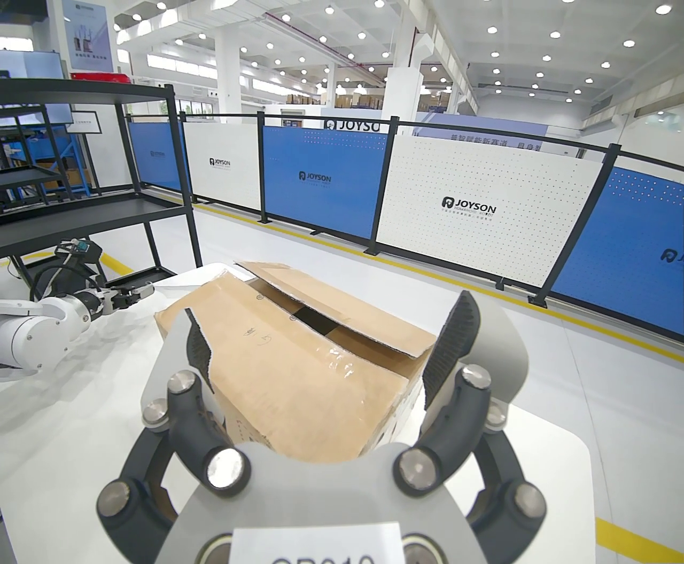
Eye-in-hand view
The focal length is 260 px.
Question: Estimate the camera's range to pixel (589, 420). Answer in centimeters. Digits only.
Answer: 114.7

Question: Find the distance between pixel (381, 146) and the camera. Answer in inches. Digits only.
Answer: 87.1

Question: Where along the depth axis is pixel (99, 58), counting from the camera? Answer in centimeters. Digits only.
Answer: 235.6

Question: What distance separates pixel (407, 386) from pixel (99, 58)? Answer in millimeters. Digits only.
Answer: 4001

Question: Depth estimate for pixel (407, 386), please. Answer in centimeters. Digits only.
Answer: 24.3

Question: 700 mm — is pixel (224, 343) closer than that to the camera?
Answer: Yes

